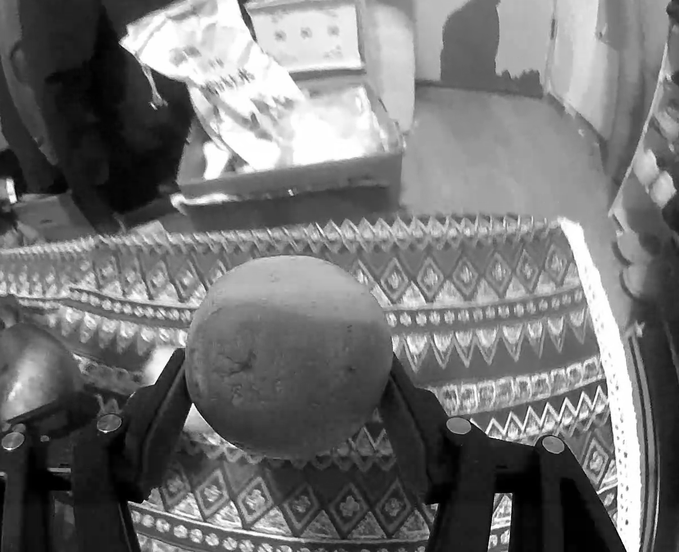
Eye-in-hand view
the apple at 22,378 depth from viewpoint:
10.5 cm.
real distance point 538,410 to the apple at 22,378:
35.5 cm.
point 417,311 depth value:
32.1 cm.
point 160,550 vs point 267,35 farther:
Point 267,35.
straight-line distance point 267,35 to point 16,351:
69.3 cm.
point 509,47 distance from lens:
120.8 cm.
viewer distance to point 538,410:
24.7 cm.
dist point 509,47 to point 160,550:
188.3 cm.
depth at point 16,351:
11.0 cm.
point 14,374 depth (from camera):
10.4 cm.
